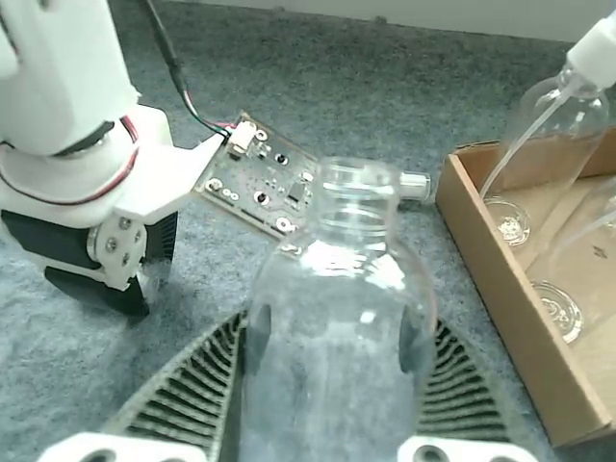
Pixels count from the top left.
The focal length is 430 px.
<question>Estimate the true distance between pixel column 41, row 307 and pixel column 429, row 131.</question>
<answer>10.8 inches</answer>
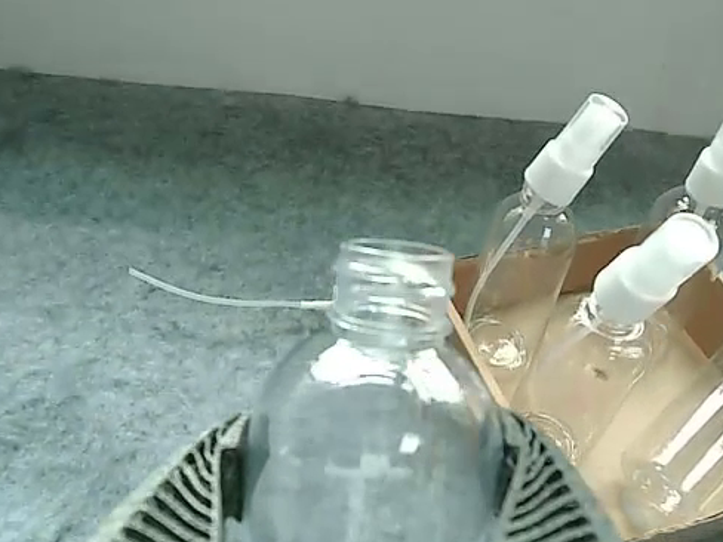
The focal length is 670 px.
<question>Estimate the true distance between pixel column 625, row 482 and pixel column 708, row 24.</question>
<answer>12.8 inches</answer>
